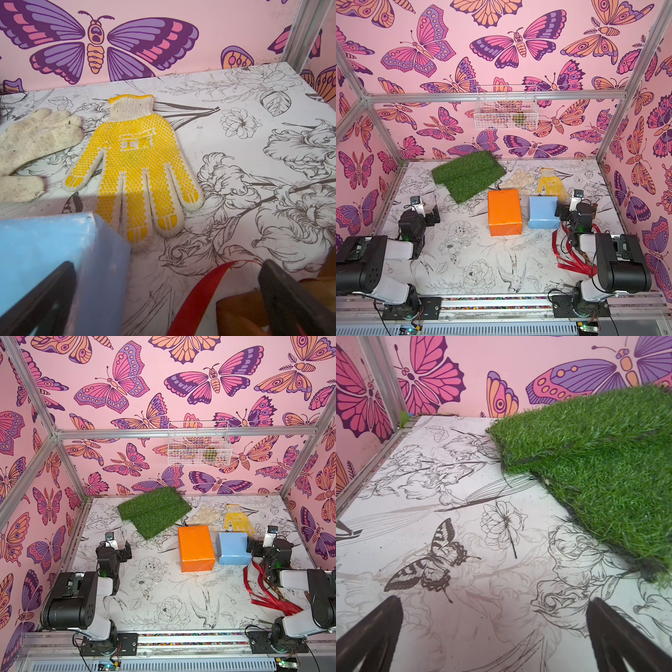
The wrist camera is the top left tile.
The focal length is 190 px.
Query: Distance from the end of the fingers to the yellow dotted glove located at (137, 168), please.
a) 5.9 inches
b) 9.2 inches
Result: a
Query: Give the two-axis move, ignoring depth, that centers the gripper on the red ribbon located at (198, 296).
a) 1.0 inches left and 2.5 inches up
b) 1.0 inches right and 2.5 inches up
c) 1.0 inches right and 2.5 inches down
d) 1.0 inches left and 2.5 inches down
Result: c
